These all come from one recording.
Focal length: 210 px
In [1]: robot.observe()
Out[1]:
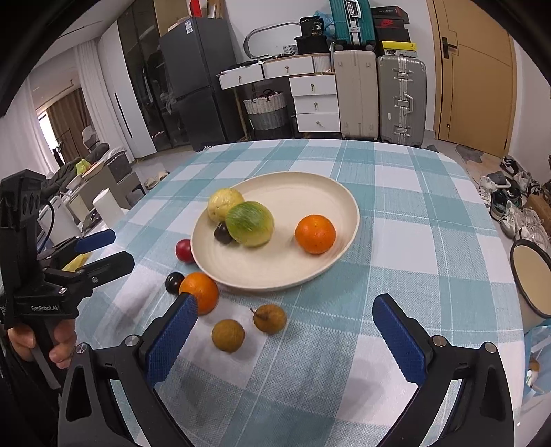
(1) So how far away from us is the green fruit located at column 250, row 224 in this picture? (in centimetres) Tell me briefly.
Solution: 21.3 centimeters, roughly.
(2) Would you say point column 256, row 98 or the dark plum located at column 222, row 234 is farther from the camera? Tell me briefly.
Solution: Farther: point column 256, row 98
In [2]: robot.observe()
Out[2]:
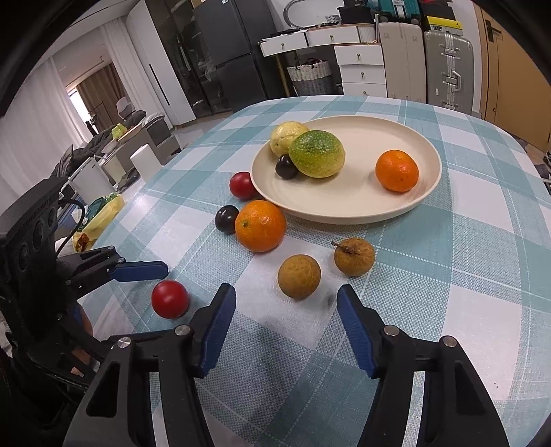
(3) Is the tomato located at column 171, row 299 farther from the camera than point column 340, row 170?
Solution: no
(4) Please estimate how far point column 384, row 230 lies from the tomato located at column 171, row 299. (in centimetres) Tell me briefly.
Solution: Somewhere around 17.1 centimeters.
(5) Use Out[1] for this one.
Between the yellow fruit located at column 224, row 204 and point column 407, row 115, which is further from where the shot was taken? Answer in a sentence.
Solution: Point column 407, row 115 is farther.
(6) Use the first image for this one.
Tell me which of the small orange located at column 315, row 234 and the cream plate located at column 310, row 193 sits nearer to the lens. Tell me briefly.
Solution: Going with the small orange.
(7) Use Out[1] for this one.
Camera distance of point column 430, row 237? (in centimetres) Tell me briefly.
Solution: Somewhere near 20.8 centimeters.
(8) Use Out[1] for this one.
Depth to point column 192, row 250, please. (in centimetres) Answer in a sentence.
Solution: Point column 192, row 250 sits about 21.5 centimeters away.
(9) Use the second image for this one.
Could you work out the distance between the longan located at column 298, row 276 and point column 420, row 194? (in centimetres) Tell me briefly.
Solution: 13.1 centimeters or so.
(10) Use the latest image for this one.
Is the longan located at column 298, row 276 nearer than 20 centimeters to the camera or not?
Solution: yes
